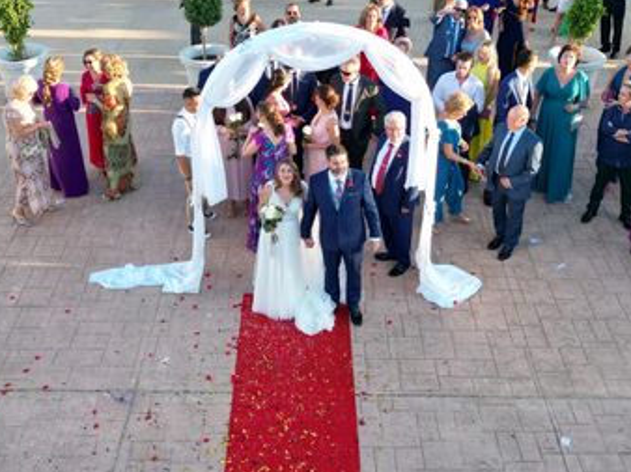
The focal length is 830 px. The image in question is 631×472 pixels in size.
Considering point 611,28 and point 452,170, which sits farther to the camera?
point 611,28

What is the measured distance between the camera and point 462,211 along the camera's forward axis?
9.48 m

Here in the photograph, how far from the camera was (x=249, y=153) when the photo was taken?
845 centimetres

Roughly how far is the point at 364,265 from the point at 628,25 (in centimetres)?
856

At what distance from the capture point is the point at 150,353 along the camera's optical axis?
7440 millimetres

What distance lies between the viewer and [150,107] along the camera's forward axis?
38.5 feet

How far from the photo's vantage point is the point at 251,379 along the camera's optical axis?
23.5 ft

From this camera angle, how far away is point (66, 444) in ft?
21.6

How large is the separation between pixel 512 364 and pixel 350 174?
2.18 meters

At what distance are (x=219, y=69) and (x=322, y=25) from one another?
1.06 m

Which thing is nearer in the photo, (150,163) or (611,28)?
(150,163)

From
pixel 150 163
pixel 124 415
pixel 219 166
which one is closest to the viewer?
pixel 124 415

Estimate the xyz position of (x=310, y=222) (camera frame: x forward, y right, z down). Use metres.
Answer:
(7.29, -0.04, -0.12)

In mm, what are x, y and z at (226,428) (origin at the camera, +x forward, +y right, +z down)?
(6715, -703, 1512)

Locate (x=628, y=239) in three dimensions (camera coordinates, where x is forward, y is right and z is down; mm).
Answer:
(9020, 3358, 31)

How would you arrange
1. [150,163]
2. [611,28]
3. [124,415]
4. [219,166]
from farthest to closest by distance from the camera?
[611,28] → [150,163] → [219,166] → [124,415]

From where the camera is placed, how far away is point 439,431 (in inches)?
265

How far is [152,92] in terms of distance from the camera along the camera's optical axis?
12.1 m

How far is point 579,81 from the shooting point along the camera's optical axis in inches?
350

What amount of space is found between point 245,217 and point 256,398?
2900 mm

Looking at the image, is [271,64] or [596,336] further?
[271,64]

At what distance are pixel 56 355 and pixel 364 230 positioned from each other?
2934mm

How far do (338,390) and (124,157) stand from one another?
13.2 ft
